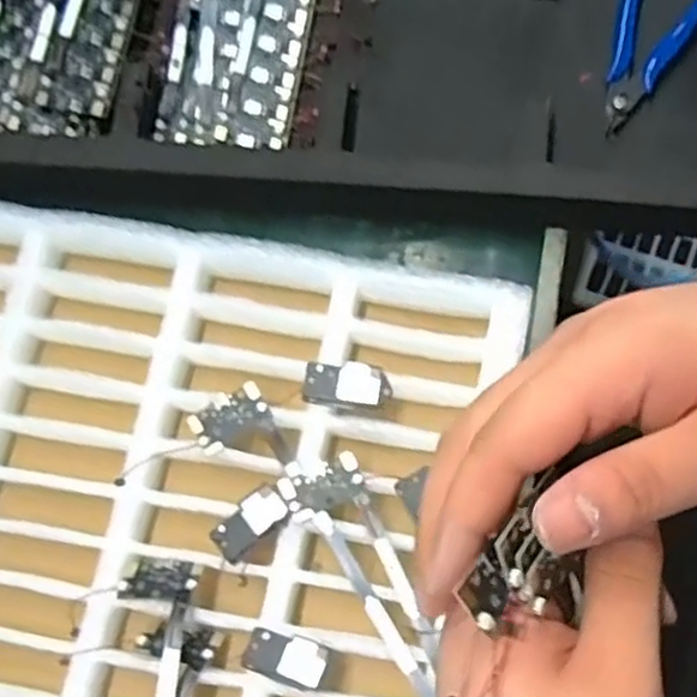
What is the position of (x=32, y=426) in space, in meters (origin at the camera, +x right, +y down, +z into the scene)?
(-0.150, 0.043, 0.407)

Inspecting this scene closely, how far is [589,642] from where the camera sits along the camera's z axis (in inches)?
7.94

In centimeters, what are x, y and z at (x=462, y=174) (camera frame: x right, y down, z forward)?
(6.6, -9.1, 44.8)

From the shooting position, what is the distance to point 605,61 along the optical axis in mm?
487

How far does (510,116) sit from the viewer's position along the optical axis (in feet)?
1.52

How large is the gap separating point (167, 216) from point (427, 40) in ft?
0.63

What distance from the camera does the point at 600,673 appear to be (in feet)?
0.65

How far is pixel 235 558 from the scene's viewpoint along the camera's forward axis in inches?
13.84

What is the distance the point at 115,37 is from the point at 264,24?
0.09 m

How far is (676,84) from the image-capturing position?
47.1cm

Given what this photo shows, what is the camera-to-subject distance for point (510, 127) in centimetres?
46.0

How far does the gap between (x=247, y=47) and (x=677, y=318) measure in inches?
15.12

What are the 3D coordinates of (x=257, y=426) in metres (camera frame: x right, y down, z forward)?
(-0.041, 0.040, 0.376)

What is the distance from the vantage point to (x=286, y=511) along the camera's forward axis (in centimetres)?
35.7

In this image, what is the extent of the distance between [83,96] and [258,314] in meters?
0.19

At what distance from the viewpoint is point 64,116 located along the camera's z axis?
1.670 feet

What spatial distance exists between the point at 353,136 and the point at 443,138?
0.05 m
